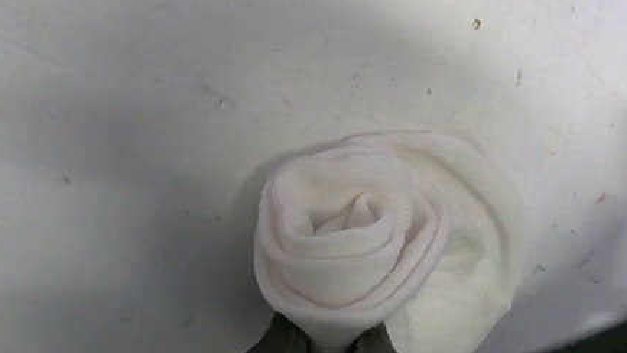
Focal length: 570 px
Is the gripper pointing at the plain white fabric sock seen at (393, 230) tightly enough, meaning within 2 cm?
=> No.
